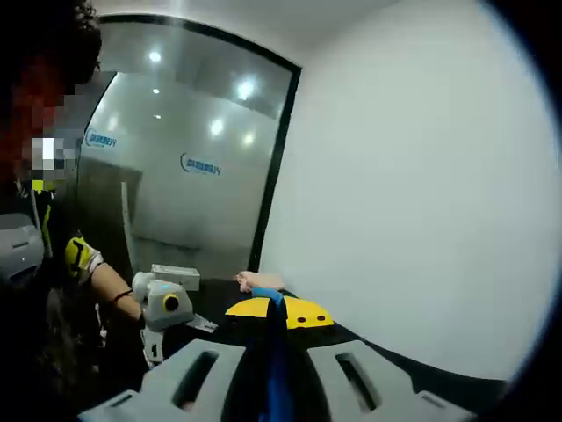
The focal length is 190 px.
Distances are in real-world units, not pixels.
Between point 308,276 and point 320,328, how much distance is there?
725mm

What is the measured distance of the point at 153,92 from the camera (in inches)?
28.32

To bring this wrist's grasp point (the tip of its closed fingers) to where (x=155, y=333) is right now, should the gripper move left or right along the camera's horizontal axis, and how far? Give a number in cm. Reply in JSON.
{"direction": "left", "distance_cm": 18.1}

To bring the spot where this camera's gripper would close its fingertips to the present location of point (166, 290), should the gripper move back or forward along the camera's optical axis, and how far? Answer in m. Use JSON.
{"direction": "forward", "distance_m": 0.075}

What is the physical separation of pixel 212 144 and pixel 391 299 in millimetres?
1087

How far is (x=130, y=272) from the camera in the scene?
752 mm

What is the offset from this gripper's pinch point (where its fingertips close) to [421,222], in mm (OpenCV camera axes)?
(385, -21, 279)

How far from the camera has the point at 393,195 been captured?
0.500 metres

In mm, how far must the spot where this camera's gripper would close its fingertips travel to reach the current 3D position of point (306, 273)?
685

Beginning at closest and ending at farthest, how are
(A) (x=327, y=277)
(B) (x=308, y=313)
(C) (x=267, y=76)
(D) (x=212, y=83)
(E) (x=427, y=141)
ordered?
1. (B) (x=308, y=313)
2. (E) (x=427, y=141)
3. (A) (x=327, y=277)
4. (D) (x=212, y=83)
5. (C) (x=267, y=76)

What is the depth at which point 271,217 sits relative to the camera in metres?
1.102

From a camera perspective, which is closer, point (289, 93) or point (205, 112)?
point (205, 112)

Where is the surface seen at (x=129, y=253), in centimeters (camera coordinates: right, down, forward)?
(-82.2, 23.6, 75.0)

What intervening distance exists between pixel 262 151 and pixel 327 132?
45.8 centimetres

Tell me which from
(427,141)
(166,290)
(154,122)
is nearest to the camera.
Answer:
(166,290)

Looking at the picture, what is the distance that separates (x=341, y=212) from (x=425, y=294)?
0.428m

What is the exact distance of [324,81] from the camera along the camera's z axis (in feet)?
2.966

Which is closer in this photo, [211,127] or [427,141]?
[427,141]

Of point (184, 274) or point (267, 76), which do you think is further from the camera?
point (267, 76)

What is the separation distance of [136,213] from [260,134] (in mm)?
874

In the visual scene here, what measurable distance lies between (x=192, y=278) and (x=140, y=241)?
49.1 centimetres

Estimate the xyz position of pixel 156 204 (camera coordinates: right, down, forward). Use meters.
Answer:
(-0.655, -0.033, 0.835)

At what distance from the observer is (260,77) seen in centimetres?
105.9

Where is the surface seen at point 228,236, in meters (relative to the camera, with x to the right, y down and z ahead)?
(-0.300, 0.155, 1.059)

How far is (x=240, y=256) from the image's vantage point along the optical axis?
110.6 centimetres

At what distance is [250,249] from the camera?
3.734ft

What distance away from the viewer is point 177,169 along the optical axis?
87.2 cm
